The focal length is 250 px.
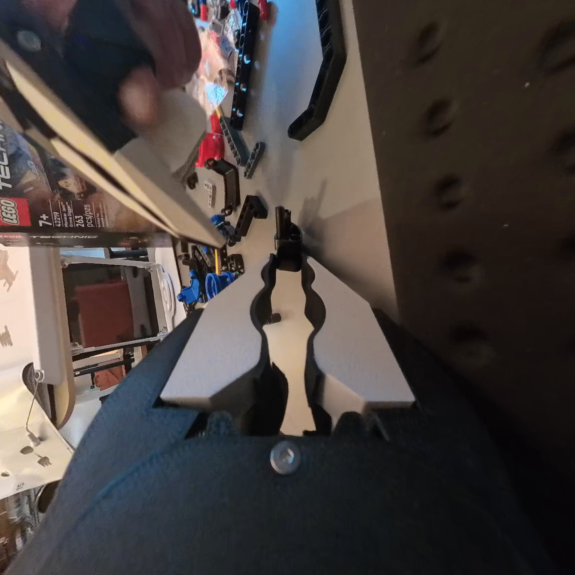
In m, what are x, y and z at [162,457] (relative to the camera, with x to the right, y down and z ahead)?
(-0.025, 0.034, 0.050)

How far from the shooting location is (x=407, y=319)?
8.9 centimetres

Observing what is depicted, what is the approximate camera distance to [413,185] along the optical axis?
0.080 metres

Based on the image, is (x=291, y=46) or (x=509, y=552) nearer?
(x=509, y=552)

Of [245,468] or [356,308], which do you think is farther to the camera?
[356,308]

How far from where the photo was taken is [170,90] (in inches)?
4.95

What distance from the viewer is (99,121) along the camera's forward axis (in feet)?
0.323

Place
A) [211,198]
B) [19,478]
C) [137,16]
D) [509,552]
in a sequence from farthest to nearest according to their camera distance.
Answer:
[19,478]
[211,198]
[137,16]
[509,552]

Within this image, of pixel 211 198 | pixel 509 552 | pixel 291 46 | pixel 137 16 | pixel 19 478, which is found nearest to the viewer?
pixel 509 552

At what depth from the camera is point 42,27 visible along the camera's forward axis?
0.089 m

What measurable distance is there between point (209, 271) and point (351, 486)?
0.261m

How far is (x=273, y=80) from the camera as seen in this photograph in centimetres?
15.8

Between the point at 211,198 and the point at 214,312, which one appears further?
the point at 211,198

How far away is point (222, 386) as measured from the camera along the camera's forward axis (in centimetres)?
6.6

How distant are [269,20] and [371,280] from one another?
0.579 ft

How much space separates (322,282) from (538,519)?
0.299ft

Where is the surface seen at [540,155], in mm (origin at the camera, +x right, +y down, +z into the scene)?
(58, -30, 56)

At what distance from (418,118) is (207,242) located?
0.114 meters

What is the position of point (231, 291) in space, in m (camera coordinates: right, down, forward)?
(-0.024, 0.001, 0.104)

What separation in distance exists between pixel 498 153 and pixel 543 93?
1.3 cm

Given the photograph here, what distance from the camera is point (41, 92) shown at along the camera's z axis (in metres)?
0.091

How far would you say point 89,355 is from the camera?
441 mm

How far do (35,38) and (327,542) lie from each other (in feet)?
0.533
